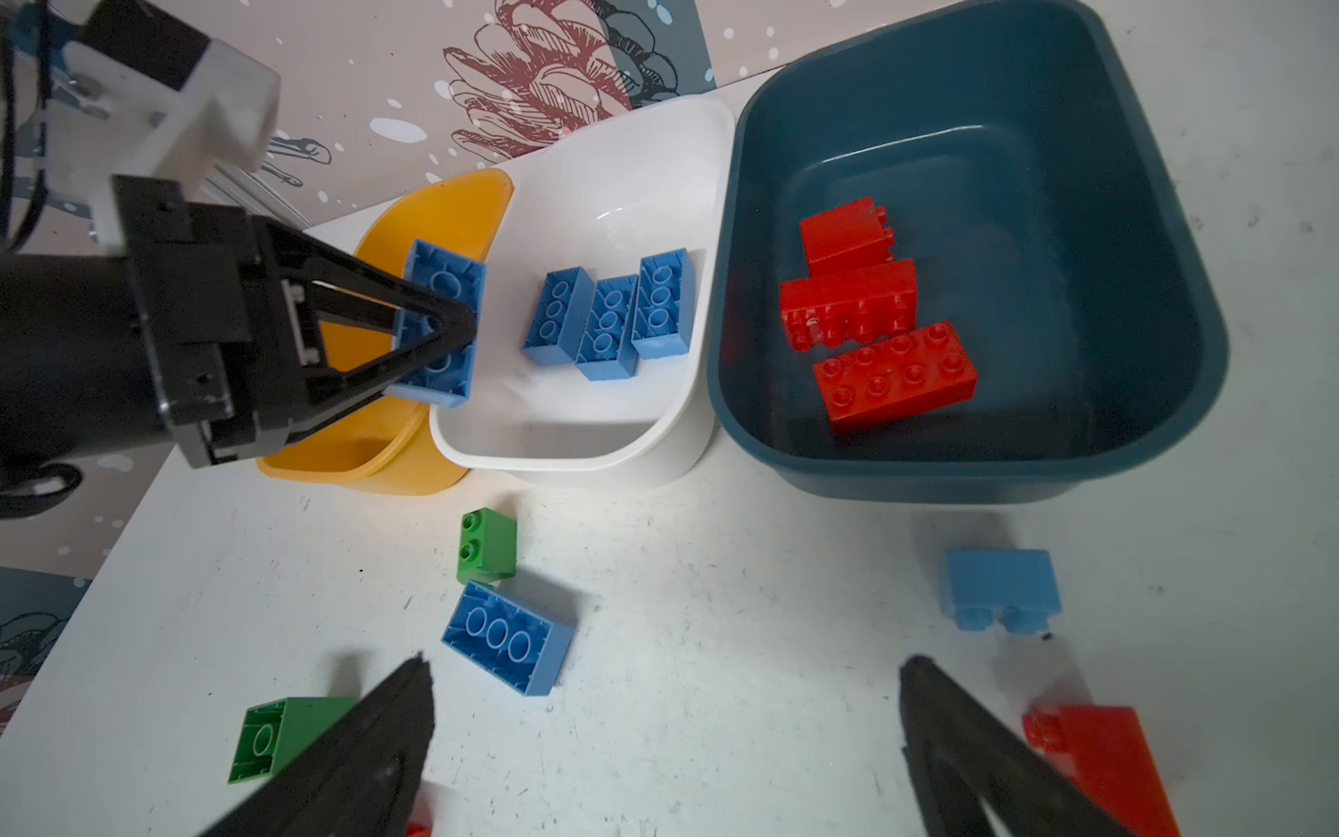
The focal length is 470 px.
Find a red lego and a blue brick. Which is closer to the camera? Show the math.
Red lego: at (904, 376), depth ~ 21.2 cm
Blue brick: at (509, 637), depth ~ 23.7 cm
Depths: 21.2 < 23.7
Answer: red lego
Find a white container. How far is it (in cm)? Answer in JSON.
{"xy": [621, 196], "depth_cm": 36.7}
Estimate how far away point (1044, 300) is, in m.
0.224
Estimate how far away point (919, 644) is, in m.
0.189
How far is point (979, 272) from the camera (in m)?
0.243
